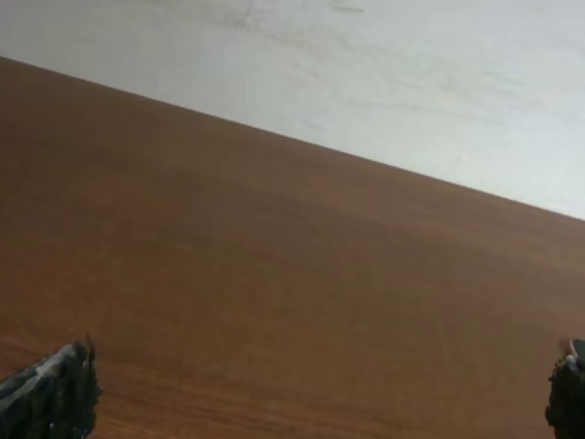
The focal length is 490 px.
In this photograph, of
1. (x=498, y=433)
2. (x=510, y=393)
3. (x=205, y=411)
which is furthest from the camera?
(x=510, y=393)

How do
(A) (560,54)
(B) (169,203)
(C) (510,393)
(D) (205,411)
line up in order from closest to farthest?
(D) (205,411) → (C) (510,393) → (B) (169,203) → (A) (560,54)

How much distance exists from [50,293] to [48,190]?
0.129m

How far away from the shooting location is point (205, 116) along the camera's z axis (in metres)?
0.629

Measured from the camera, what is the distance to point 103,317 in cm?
32.3

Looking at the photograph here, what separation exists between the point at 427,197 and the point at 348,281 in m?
0.215

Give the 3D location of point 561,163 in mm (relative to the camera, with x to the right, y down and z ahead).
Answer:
(336, -70, 579)

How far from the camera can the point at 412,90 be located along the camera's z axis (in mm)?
570

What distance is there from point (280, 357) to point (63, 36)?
505 mm

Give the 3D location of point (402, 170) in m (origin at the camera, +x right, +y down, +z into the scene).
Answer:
(0.142, -0.063, 0.619)

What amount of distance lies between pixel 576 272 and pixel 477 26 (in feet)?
0.953

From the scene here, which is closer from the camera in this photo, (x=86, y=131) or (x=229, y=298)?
(x=229, y=298)

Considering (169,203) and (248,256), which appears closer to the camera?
(248,256)

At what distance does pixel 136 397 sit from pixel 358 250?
0.235m

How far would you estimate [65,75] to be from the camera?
63.4 centimetres

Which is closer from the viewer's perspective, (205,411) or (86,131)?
(205,411)

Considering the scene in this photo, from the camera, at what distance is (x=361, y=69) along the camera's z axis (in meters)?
0.569

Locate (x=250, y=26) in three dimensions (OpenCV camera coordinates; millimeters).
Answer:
(-48, -224, 566)

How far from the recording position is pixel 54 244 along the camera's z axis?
372mm

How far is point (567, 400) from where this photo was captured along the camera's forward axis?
92mm

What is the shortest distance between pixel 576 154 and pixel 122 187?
0.518 metres

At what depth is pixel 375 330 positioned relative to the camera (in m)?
0.364

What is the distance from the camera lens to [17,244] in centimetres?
36.4
